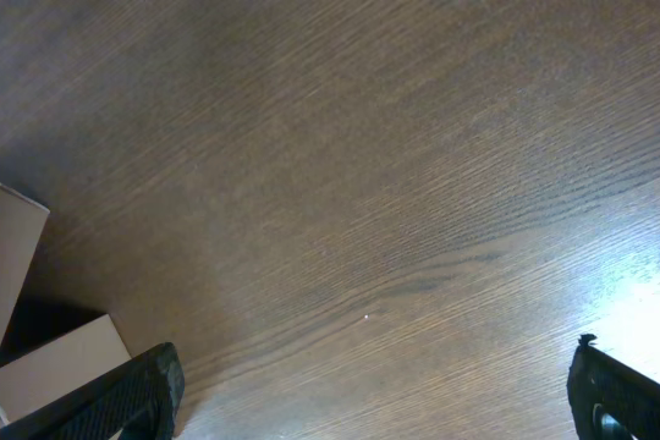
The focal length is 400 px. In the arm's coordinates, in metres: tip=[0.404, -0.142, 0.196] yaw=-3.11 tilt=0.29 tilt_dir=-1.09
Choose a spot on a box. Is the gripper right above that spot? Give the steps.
Box: at (82, 355)
Where the gripper would land: (413, 220)
Gap right in the image: about -0.266 m
Gap up in the image: about -0.115 m
Image right, in the arm's axes = (cos(yaw), sin(yaw)) = (cos(-3.11), sin(-3.11)) = (-1.000, -0.032)
Image up, in the arm's axes = (-sin(yaw), cos(yaw)) = (0.032, -1.000)
Move = gap right * image right + gap up * image up = -0.266 * (-1.000, -0.032) + (-0.115) * (0.032, -1.000) = (0.262, 0.124) m
Target = tip + move = (0.404, -0.142) + (0.262, 0.124) = (0.666, -0.018) m
Length of the move = sqrt(0.262^2 + 0.124^2) = 0.290 m
Lined up (within 0.02 m)? 0.290 >= 0.02, so no
